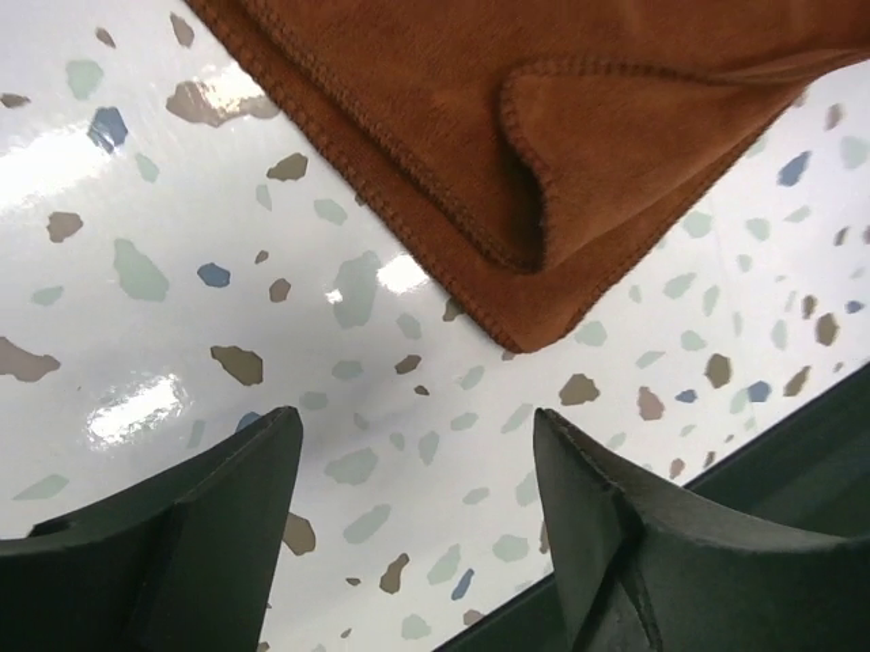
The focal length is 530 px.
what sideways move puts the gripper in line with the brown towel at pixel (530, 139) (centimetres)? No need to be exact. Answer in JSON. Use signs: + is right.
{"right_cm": 4}
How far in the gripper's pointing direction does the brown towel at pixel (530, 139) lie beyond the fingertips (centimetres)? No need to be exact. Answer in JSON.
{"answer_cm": 9}
